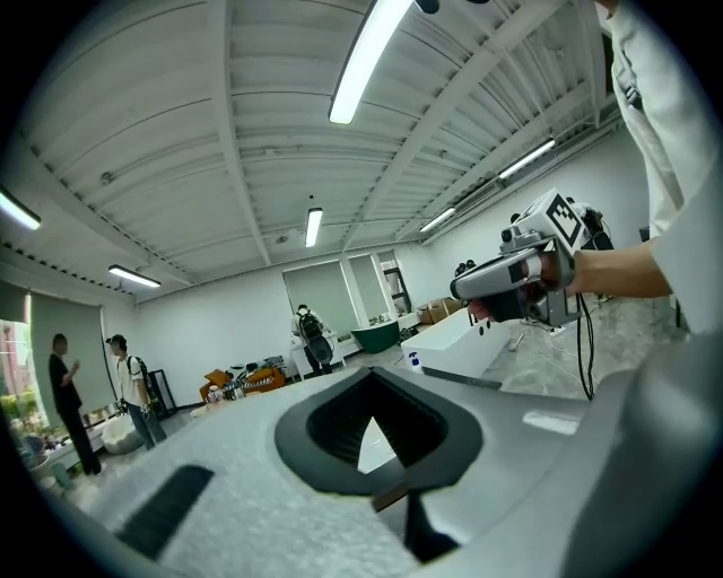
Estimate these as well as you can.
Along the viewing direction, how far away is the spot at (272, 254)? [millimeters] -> Around 3710 mm
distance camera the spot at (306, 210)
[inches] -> Around 103.0 in
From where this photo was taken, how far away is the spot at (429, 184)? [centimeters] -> Around 293.8 cm
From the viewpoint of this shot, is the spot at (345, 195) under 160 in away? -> Yes
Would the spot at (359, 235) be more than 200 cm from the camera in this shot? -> Yes
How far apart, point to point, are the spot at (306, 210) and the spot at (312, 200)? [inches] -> Around 10.2 in
